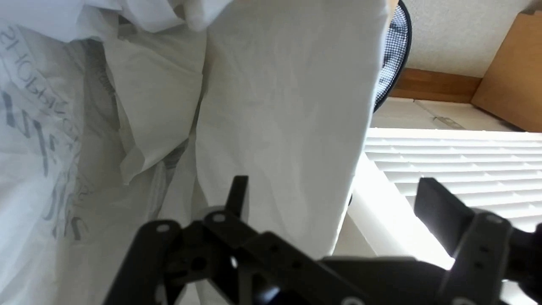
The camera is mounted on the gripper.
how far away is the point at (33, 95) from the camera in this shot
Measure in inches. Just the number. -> 8.7
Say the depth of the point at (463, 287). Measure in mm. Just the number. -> 74
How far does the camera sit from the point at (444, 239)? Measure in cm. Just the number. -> 13.3
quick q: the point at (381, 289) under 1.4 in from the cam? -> nope
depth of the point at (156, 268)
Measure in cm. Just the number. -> 8.8
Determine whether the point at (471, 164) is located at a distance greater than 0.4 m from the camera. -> yep
